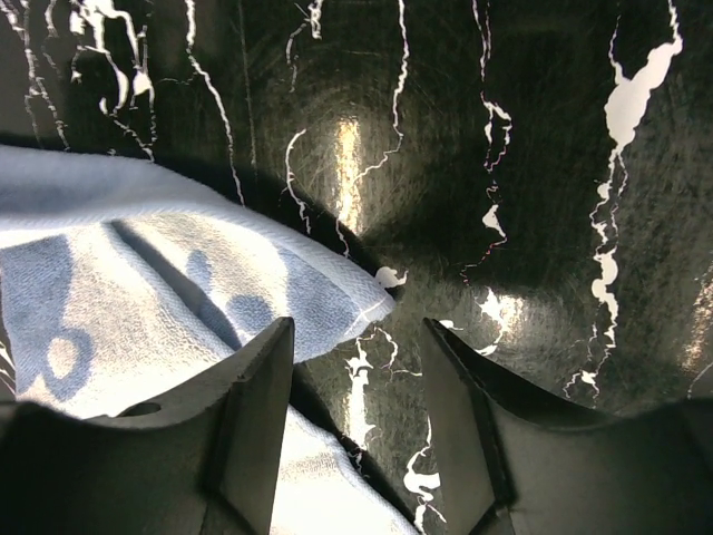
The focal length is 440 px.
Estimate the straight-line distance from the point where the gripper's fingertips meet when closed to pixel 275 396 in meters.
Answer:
0.041

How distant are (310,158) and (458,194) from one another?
0.056 m

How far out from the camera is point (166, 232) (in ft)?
0.607

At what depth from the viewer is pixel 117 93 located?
178 millimetres

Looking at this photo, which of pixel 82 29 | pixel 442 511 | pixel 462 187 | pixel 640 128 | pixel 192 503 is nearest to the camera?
pixel 192 503

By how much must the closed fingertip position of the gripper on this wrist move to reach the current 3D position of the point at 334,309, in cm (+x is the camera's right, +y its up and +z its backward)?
(-0.9, 0.5, -2.5)

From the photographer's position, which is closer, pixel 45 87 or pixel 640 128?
pixel 640 128

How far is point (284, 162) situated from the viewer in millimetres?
167

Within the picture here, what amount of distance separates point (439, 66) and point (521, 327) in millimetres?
96

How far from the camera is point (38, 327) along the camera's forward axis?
0.697ft

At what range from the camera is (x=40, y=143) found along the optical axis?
203mm

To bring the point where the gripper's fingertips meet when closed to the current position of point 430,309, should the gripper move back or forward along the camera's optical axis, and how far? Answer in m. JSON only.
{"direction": "forward", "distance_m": 0.024}

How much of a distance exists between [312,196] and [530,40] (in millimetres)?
89

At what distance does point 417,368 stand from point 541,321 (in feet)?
0.181

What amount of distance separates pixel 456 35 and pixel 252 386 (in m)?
0.116

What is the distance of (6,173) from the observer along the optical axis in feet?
0.613

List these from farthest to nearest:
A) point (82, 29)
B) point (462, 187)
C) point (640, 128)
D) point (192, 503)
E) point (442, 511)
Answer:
point (442, 511) > point (82, 29) > point (462, 187) > point (640, 128) > point (192, 503)

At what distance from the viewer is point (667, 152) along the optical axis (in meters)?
0.126

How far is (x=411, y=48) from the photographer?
137 millimetres

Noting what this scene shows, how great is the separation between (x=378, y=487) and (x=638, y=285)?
6.26 inches

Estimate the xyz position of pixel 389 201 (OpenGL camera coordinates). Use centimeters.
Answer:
(1.0, 2.6, -16.0)

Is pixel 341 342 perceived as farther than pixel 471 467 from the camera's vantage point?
Yes

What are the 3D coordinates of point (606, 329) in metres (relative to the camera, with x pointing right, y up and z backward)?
(0.087, -0.020, -0.154)

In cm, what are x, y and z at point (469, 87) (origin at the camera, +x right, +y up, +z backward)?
(3.4, 5.8, -13.6)

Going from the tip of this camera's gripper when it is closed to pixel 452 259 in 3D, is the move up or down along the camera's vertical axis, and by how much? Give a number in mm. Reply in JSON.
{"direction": "up", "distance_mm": 24}

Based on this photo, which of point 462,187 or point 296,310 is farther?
point 296,310

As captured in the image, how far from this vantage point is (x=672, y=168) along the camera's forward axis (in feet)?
0.419
